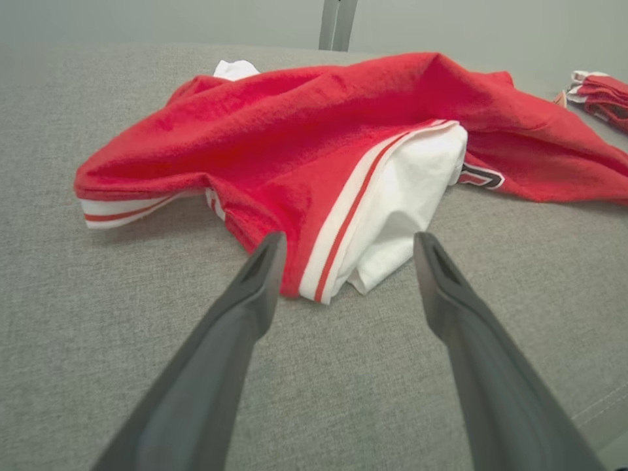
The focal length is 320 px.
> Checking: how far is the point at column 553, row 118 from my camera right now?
around 21.6 cm
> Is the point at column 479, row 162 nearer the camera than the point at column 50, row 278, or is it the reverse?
the point at column 50, row 278
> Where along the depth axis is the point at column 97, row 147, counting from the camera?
around 21.8 cm
